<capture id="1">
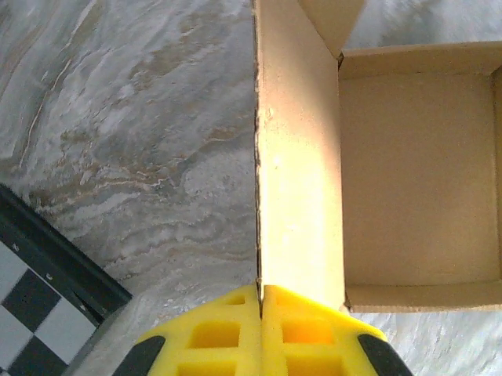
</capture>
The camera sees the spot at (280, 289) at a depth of 8.7 centimeters.
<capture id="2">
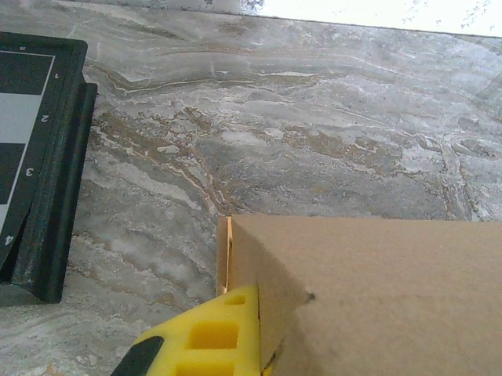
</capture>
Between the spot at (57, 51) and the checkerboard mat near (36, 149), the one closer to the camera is the checkerboard mat near (36, 149).
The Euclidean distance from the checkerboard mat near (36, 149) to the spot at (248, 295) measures 15.9 centimeters.
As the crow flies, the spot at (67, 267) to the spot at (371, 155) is 25.7 centimeters.
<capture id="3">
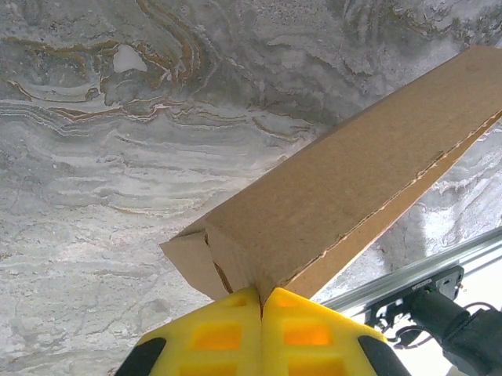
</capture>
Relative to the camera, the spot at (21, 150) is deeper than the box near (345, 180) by 8.7 centimeters.
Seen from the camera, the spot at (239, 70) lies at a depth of 24.7 centimeters.
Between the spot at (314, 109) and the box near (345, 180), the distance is 19.2 centimeters.
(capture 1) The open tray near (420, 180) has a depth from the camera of 26.8 centimeters.
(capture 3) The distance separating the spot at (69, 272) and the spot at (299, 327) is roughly 23.5 centimeters.
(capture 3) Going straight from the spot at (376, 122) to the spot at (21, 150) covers 22.0 centimeters.
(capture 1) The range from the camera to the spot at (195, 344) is 6.9 centimeters.
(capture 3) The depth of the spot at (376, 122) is 14.8 centimeters.
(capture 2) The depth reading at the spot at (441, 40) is 45.8 centimeters.
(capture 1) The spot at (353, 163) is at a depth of 27.4 centimeters.
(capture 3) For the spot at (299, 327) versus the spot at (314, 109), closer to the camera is the spot at (299, 327).
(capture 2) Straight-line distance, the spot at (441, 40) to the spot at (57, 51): 50.3 centimeters.
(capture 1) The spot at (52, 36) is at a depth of 31.2 centimeters.
